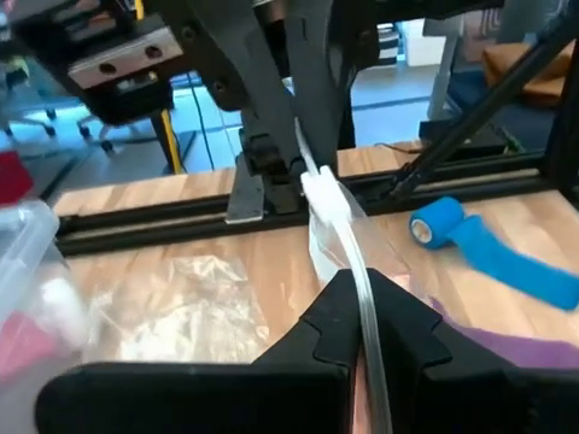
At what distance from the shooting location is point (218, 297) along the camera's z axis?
0.39m

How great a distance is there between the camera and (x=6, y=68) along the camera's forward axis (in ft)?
9.07

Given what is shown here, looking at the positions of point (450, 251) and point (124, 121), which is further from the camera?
point (450, 251)

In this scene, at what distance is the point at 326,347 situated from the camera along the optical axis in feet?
0.20

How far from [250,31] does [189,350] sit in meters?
0.30

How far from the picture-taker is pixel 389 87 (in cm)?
275.3

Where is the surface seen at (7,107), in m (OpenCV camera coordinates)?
(-2.040, -0.792, 2.930)

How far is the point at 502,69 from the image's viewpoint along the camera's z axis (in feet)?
3.81

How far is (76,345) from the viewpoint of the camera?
40.0 cm

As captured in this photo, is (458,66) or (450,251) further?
(458,66)

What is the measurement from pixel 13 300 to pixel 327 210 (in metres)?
0.30

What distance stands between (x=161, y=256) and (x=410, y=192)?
341 millimetres

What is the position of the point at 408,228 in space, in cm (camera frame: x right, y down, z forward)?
(15.4, 1.5, 49.6)

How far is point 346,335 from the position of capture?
67 millimetres

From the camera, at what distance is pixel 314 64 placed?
115mm

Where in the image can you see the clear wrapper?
[375, 247]

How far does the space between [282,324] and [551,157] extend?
0.40 meters

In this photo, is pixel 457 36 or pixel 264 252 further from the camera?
pixel 457 36
